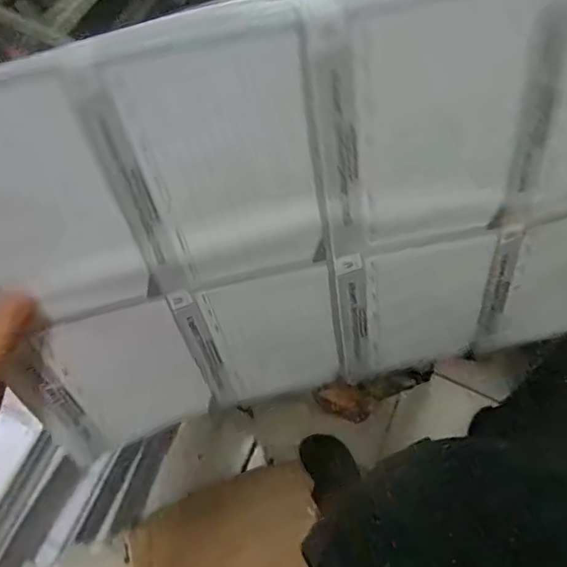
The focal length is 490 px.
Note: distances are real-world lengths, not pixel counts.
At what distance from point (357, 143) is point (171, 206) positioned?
107 millimetres

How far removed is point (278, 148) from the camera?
24.7cm

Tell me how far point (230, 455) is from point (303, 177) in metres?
1.170

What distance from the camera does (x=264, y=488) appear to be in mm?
1301

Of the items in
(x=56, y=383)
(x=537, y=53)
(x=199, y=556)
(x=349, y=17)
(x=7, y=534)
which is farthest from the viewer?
(x=199, y=556)

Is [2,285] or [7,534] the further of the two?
[7,534]

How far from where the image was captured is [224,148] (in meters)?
0.244

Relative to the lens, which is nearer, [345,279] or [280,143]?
[280,143]

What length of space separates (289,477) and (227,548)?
0.206 meters

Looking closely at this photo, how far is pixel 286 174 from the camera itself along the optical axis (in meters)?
0.260

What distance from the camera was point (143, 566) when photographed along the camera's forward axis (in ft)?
4.104

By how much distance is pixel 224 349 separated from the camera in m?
0.372

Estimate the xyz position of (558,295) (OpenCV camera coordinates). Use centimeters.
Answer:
(22.6, 0.5, 40.5)

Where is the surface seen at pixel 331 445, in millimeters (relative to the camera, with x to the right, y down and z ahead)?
(122, 389, 1316)

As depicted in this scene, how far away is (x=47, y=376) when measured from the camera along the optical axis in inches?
13.62

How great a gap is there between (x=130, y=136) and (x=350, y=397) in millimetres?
503

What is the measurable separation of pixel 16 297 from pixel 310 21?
228 millimetres

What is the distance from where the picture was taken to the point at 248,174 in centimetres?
25.6

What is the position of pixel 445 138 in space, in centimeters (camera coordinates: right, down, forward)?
(8.9, -8.1, 25.7)

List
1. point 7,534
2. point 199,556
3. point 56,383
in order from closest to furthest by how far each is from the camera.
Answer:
1. point 56,383
2. point 7,534
3. point 199,556

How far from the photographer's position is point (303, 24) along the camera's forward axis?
7.85 inches

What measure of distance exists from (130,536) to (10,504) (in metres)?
0.667
